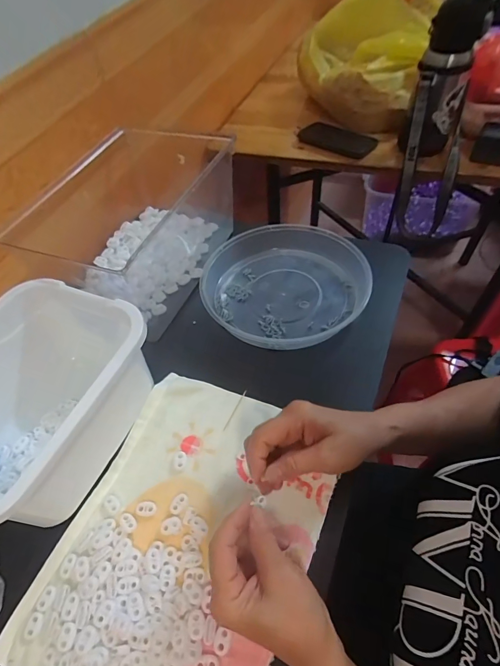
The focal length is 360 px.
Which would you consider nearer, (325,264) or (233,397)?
(233,397)

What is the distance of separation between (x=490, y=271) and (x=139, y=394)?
180.9 centimetres

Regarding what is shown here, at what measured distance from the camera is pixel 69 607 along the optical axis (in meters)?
0.296

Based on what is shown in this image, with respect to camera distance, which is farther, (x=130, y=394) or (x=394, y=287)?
(x=394, y=287)

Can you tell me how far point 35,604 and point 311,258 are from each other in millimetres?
572

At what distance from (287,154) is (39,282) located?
0.646 meters

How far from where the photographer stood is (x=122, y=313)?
0.393 m

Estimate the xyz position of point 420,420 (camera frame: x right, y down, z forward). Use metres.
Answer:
(0.164, 0.088, 0.345)

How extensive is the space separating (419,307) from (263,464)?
1523mm

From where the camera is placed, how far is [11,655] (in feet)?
0.920

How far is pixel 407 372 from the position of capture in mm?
953

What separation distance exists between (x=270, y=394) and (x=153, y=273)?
26.9 centimetres

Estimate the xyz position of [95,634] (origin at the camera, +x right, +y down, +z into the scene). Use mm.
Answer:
(-135, 265, 276)

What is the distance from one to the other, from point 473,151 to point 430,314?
0.900m

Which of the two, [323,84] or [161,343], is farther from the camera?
[323,84]

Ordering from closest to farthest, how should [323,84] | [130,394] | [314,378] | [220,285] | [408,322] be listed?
[130,394]
[314,378]
[220,285]
[323,84]
[408,322]

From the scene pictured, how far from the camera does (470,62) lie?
2.344ft

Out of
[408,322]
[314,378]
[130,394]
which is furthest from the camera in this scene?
[408,322]

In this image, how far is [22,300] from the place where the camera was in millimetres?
431

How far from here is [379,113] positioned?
2.798 ft

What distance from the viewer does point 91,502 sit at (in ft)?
1.212

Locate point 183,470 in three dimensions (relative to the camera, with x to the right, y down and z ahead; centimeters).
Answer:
(-7.5, 15.6, 38.2)

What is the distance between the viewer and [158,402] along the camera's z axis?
434mm
